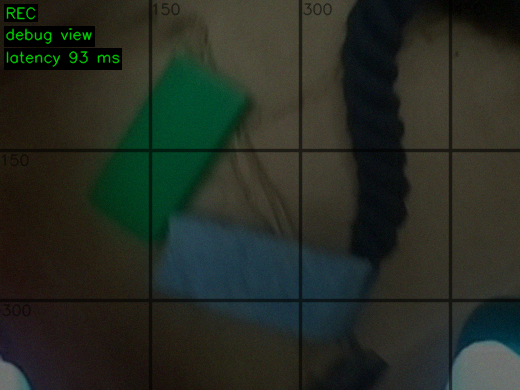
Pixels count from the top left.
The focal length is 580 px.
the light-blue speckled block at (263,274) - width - 0.027 m
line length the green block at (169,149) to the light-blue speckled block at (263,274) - 0.052 m
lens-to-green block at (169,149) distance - 0.190 m
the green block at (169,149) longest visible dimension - 0.062 m
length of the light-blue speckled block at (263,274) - 0.066 m
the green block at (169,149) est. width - 0.031 m
